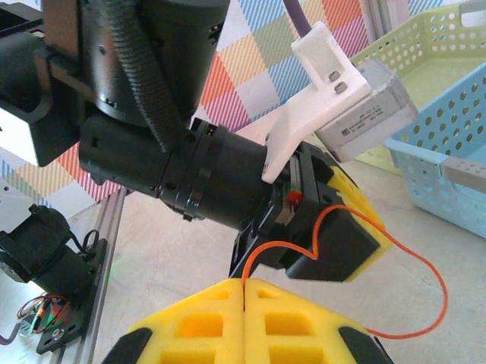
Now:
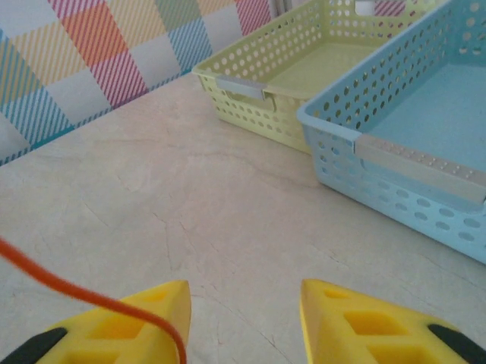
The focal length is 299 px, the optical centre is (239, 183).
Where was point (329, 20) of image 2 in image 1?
[431, 36]
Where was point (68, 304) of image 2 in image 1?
hidden
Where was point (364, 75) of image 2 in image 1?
[463, 94]
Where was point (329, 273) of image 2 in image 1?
[419, 294]
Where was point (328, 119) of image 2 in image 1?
[418, 143]
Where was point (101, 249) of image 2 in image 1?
[210, 258]
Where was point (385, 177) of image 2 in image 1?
[480, 200]
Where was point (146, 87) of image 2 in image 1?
[248, 118]
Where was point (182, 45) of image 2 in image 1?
[281, 78]
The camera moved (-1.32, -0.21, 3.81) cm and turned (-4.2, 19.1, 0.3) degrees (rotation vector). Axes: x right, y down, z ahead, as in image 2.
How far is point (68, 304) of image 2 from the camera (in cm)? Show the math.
Match in image 1: hidden, so can't triangulate
Depth ~ 27.1 cm
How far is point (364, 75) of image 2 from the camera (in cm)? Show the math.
Match in image 1: (463, 94)
Lens distortion: small
Without the rotation = (463, 94) rotated by (4.2, -19.1, -0.3) degrees = (337, 85)
Shift in x = 337 - 364 = -27 px
Pixels from centre = 337 - 239 = 98 px
Depth = (focal length * move right - pixels from centre * move ahead) / shift = (299 * (-1.32) - 98 * 3.81) / (-27) = (-394.68 - 373.38) / (-27) = -768.06 / (-27) = 28.4 cm
